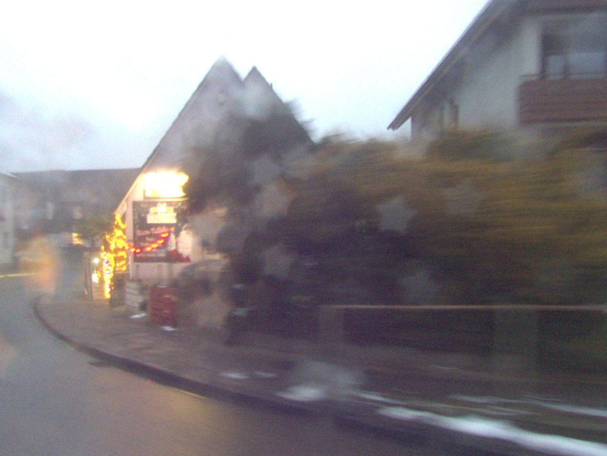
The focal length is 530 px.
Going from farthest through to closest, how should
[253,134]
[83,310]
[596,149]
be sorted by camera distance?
[83,310], [253,134], [596,149]

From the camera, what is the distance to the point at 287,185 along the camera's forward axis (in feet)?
24.3

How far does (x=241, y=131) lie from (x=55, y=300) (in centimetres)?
1215

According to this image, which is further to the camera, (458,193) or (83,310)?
(83,310)

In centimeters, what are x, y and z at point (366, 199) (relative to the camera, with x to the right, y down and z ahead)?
(76, -34, 665)

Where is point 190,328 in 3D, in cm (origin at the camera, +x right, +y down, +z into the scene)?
(-230, 198, 1047)

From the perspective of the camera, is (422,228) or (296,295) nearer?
(422,228)

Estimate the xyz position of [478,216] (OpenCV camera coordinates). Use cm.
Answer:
(185, -12, 591)

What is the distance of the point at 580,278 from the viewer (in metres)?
5.72

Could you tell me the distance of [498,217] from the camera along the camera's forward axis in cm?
584

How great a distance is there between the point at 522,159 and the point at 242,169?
366 cm

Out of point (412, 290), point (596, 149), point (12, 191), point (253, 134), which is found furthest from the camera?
point (12, 191)

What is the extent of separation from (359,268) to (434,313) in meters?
1.10

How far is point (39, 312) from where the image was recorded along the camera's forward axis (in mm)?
13682

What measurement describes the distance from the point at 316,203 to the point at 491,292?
2.38m

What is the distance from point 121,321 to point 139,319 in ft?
1.78

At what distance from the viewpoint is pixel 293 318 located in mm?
8032

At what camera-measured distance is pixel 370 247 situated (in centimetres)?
699

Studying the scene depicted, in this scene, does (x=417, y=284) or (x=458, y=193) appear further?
(x=417, y=284)

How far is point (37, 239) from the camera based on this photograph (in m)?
44.2

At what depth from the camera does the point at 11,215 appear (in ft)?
126

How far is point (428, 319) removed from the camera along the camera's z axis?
6.75m

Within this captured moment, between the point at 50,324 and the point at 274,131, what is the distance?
7.19 meters
